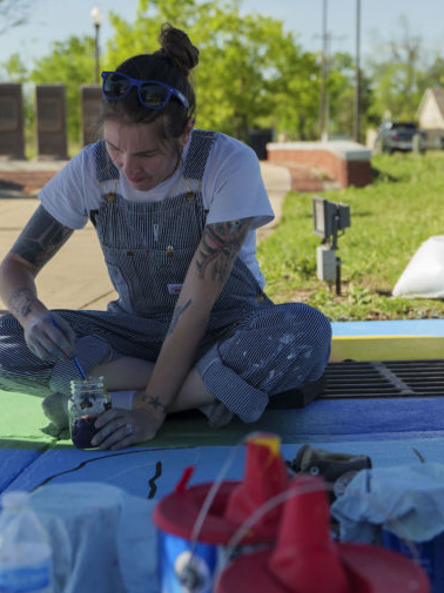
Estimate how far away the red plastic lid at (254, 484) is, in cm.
148.0
